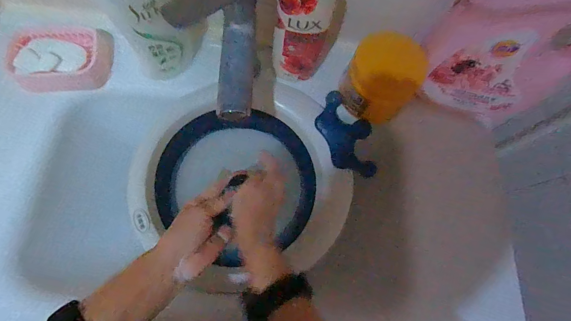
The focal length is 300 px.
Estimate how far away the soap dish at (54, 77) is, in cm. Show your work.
Opposite edges: (5, 62), (113, 57)
Real span ≈ 16.0 cm
Span in the image = sqrt((113 - 5)^2 + (62 - 57)^2) = 108 px
Depth = focal length * real span / span in the image = 300 * 16.0 / 108 = 44.4 cm
